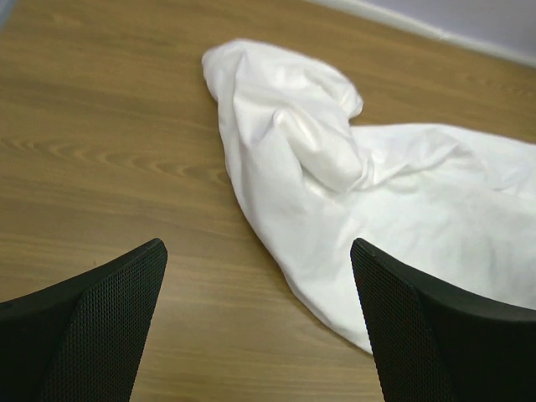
Prompt: How far are the pincers' tips from the white cloth near [440, 196]? A rough figure will do.
Response: Approx. 0.34 m.

